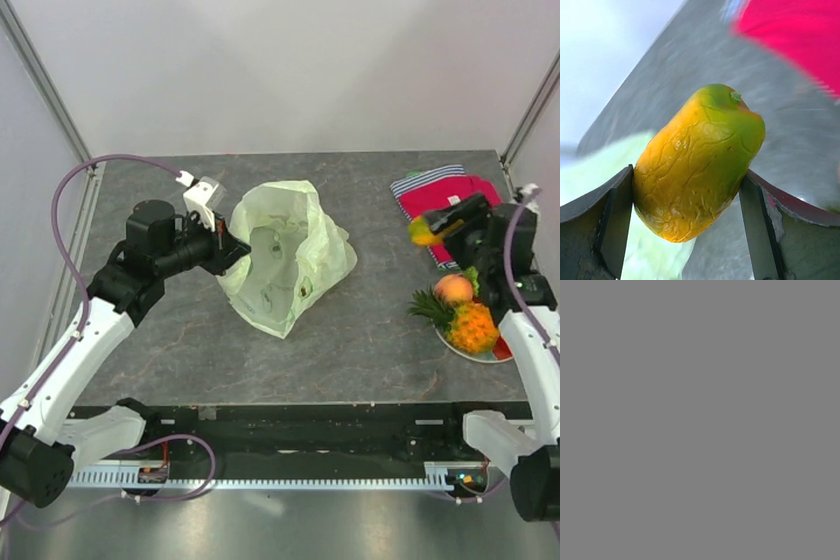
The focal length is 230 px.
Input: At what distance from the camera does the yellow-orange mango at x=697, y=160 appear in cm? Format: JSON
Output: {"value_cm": 10.8}
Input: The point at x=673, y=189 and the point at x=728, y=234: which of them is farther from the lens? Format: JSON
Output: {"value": "point at x=728, y=234"}
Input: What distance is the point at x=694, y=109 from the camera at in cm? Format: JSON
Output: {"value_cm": 11.1}
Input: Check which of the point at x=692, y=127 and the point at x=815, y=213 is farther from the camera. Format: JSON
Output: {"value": "point at x=692, y=127"}
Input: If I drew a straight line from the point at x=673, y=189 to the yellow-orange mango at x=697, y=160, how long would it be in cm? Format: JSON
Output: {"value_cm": 2.0}
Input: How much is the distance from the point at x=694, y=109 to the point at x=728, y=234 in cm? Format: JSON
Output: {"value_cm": 35.4}
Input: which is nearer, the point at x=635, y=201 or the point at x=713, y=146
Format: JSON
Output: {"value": "point at x=713, y=146"}
